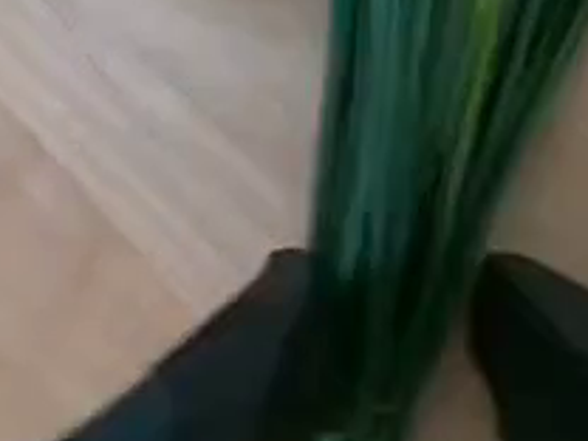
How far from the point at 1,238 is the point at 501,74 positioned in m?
0.060

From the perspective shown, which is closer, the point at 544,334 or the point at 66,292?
the point at 544,334

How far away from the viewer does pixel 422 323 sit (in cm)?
9.5

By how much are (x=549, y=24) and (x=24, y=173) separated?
61mm

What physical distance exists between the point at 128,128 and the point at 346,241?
2.9 cm

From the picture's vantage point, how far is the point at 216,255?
0.332ft

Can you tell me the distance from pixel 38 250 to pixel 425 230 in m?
0.045

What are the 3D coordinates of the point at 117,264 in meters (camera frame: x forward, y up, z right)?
(0.105, -0.005, -0.020)

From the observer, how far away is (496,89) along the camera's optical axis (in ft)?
0.295

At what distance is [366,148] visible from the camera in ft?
0.309

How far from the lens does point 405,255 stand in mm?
94

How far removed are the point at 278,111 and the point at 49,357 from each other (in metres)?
0.038

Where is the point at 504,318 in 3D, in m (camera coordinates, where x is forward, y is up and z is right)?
(0.095, -0.010, 0.022)

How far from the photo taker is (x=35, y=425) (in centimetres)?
10.6

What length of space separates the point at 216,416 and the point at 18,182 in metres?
0.052

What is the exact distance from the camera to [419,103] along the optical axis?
0.092m

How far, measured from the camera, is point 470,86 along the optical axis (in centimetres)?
9.0

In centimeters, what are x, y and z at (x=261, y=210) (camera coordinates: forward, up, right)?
(9.8, 0.1, -0.3)

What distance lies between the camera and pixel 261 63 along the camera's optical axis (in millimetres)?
99
